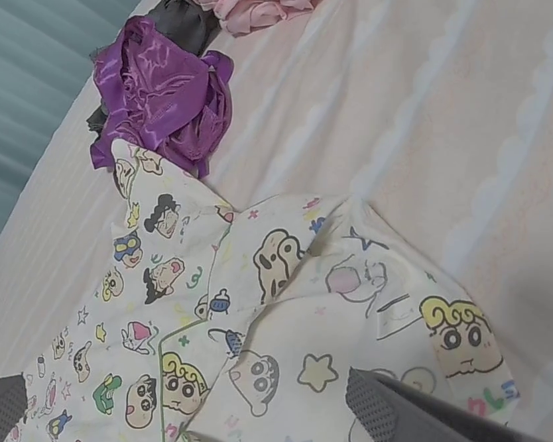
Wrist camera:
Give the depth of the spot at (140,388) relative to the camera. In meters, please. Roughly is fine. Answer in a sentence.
The spot at (140,388) has a depth from the camera of 0.27 meters.
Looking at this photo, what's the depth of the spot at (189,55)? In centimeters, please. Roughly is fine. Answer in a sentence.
The distance from the camera to the spot at (189,55) is 39 centimeters.
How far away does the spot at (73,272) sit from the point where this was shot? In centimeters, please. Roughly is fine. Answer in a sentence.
In camera coordinates, the spot at (73,272) has a depth of 46 centimeters.
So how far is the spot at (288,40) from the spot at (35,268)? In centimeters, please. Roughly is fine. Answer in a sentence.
The actual distance between the spot at (288,40) and the spot at (35,268) is close to 65 centimeters.
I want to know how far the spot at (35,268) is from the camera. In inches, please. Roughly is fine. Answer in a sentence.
The camera sees the spot at (35,268) at a depth of 24 inches.
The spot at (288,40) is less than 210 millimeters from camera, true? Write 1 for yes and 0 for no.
0
